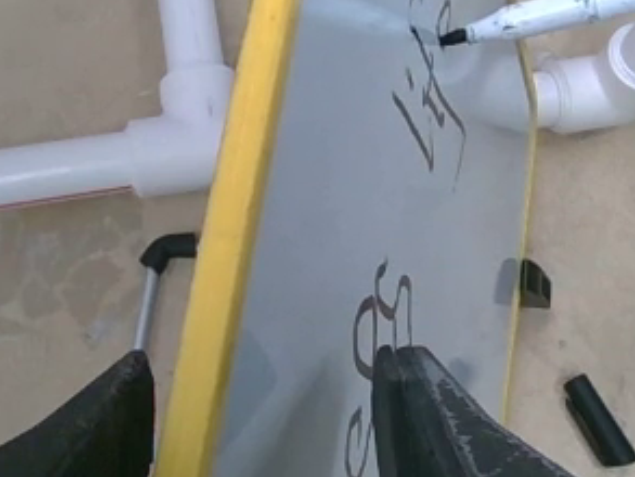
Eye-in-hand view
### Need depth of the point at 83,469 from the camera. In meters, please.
0.104 meters or so.

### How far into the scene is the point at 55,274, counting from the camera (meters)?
It's roughly 0.395 meters from the lens.

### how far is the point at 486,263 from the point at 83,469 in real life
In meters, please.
Looks like 0.210 meters.

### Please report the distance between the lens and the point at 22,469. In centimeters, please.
The depth is 9.5 centimeters.

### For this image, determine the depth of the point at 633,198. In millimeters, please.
The point at 633,198 sits about 429 millimeters away.

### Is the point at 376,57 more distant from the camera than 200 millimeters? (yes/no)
No.

